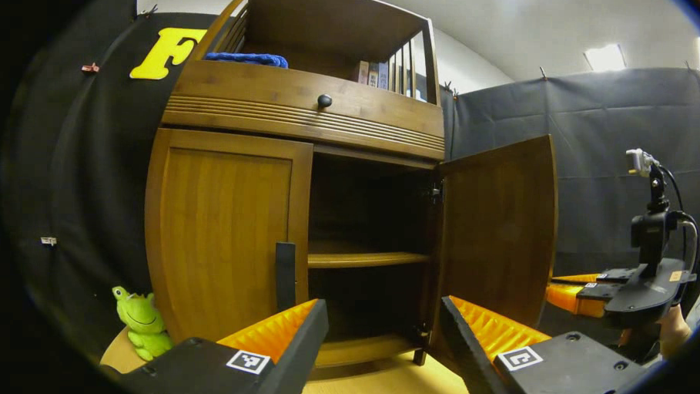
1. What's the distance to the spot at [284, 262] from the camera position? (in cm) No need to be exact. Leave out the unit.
37
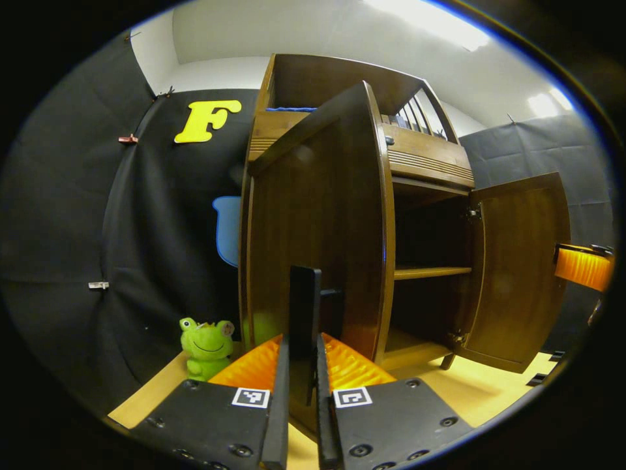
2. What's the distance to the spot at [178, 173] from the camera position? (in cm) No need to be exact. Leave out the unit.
72
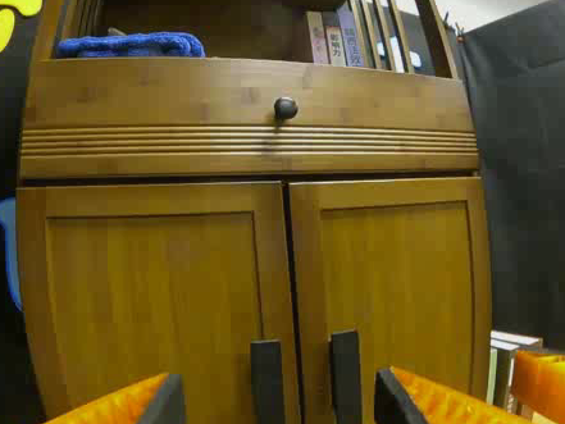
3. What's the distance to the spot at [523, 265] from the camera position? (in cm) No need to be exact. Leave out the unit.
117
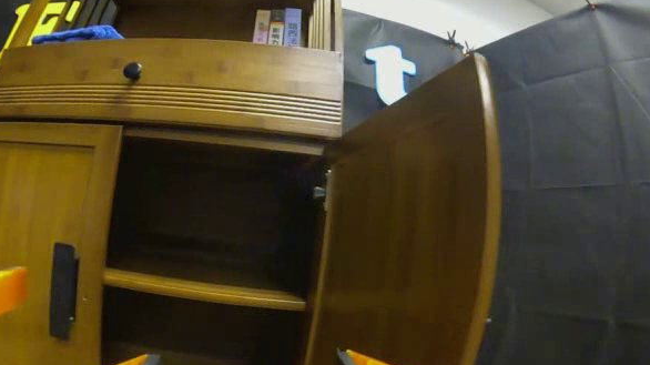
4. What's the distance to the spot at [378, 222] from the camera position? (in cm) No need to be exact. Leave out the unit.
30
